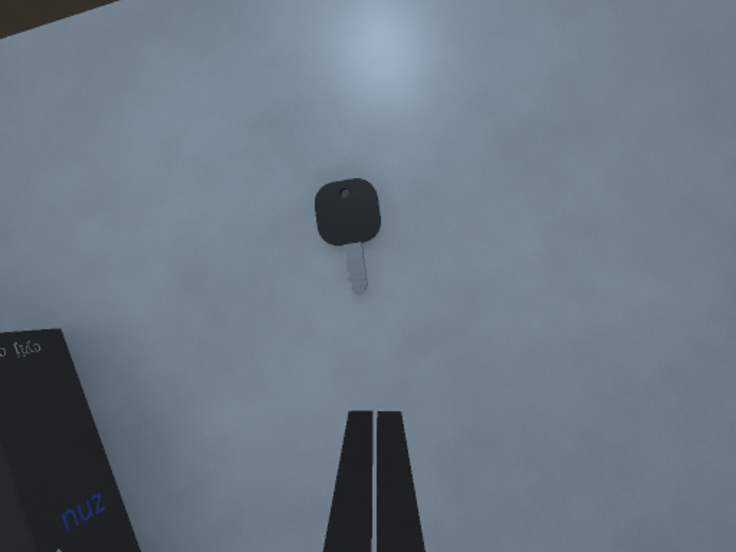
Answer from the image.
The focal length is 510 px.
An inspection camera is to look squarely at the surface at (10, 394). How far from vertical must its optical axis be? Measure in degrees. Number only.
90
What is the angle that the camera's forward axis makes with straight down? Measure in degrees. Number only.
10
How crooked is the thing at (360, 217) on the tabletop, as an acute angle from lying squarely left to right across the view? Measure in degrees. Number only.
82
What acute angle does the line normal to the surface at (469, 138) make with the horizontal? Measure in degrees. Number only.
90
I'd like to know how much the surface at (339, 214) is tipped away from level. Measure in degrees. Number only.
0
